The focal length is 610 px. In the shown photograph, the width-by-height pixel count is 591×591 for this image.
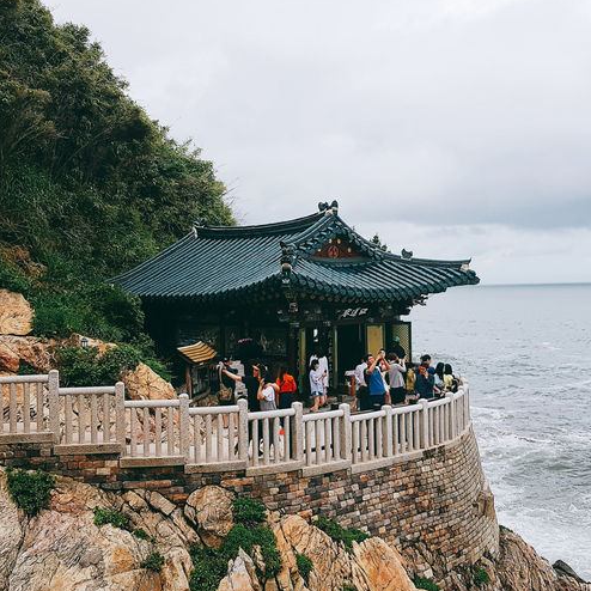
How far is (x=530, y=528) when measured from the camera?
2619cm

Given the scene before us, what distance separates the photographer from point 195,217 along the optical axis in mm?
29081

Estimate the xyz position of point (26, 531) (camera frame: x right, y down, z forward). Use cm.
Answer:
(-452, 397, 1044)

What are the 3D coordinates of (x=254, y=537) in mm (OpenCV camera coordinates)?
(-760, 4460, 11371)

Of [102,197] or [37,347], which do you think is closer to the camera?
[37,347]

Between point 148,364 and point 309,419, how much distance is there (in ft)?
19.2

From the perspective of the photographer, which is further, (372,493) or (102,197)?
(102,197)

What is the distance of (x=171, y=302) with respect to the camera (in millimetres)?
17732

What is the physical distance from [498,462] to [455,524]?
22131 mm

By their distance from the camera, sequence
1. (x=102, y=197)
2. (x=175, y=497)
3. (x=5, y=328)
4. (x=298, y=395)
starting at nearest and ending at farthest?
(x=175, y=497)
(x=5, y=328)
(x=298, y=395)
(x=102, y=197)

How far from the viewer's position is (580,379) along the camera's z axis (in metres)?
63.1

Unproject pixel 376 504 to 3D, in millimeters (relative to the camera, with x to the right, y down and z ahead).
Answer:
(1729, 4465, 13158)

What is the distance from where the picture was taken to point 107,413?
1127 cm

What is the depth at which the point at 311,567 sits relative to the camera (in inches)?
454

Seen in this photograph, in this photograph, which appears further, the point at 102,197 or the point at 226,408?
the point at 102,197

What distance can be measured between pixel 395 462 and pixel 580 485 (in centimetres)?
2242

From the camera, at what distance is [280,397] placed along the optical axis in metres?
13.8

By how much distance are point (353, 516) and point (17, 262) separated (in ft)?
39.8

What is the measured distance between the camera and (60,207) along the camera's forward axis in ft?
70.0

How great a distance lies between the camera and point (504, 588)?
14.9 metres

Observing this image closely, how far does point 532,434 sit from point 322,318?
96.8ft

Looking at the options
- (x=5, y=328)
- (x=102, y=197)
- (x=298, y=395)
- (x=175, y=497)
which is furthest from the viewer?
(x=102, y=197)

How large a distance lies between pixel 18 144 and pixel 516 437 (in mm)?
34325
